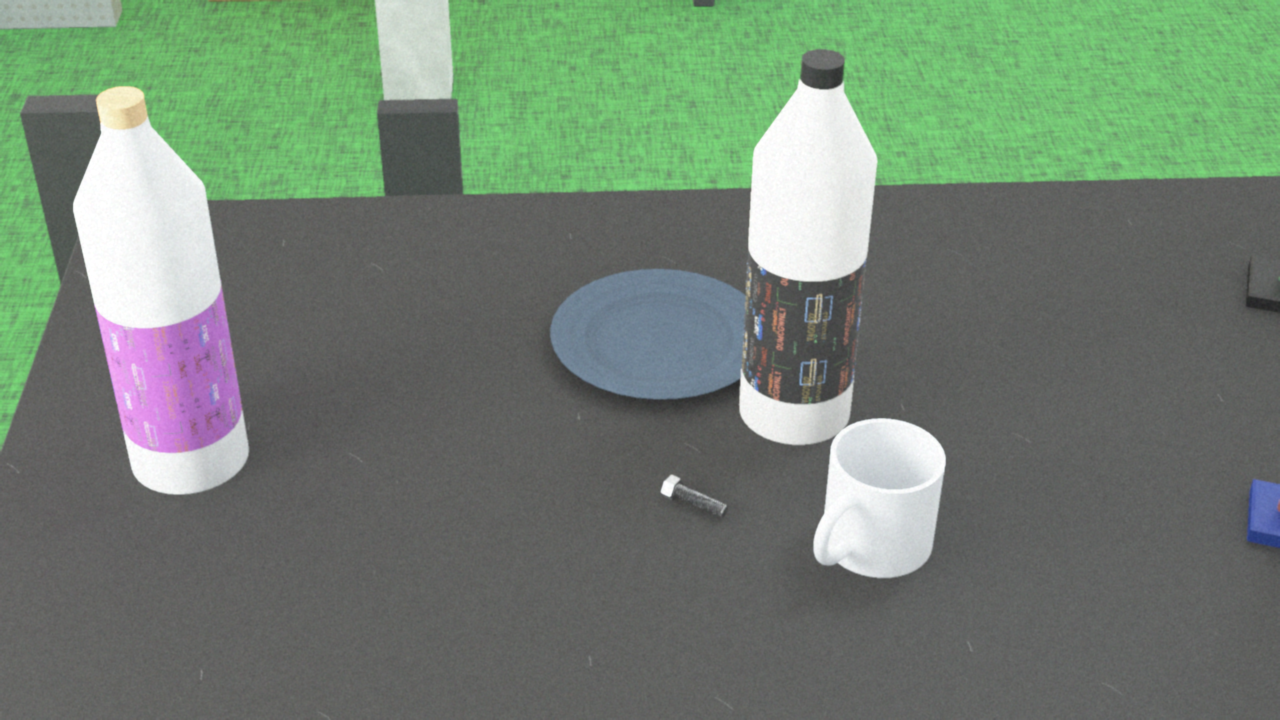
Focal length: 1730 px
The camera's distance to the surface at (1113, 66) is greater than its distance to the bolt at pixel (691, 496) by 2.27 m.
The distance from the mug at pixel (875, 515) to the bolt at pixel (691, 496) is 0.15 m.
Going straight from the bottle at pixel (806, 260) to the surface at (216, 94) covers 2.42 m.
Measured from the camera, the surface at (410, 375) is 1.41 m away.
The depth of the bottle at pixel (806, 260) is 1.24 m.
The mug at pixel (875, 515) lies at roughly 1.20 m from the camera.
